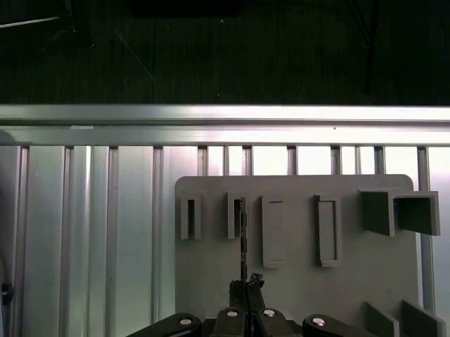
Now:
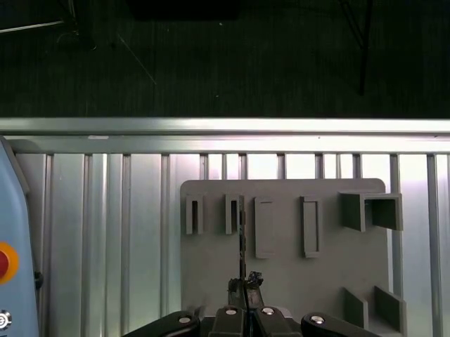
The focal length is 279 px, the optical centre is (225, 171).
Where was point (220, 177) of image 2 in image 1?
[221, 173]
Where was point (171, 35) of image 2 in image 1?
[171, 32]
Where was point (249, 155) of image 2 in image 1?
[254, 148]
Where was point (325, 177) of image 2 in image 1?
[343, 173]
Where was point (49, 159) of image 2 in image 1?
[24, 152]
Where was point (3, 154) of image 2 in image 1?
out of view
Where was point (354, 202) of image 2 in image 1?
[379, 202]
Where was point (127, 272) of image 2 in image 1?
[113, 282]
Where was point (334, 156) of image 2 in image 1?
[352, 149]
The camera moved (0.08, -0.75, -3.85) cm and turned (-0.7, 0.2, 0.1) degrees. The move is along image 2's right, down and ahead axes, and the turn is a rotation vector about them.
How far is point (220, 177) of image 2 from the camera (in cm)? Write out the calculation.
Match in image 1: (221, 173)
Lens distortion: small
With the camera's turn undone = (221, 173) rotated by (0.7, -0.2, -0.1) degrees = (220, 170)
Shift in y = 170 - 177 = -7 px, too small to triangulate
Depth by eye ≈ 28.4 cm
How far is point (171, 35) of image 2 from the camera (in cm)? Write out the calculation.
Match in image 1: (171, 32)
Lens distortion: small
With the camera's turn undone = (171, 32) rotated by (0.7, -0.2, -0.1) degrees = (169, 28)
Shift in y = 28 - 35 = -7 px, too small to triangulate
Depth by eye ≈ 112.2 cm
